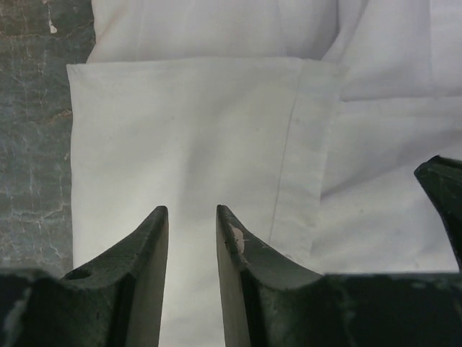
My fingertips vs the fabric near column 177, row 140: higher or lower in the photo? Lower.
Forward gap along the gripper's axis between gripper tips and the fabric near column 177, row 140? 0.05 metres.
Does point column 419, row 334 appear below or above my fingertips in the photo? Below.
